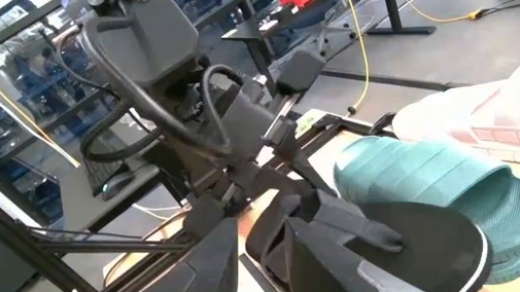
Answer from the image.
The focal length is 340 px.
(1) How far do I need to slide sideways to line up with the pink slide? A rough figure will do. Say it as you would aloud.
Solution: right: twenty-seven centimetres
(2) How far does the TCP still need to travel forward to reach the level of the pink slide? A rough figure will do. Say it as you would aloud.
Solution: twenty-six centimetres
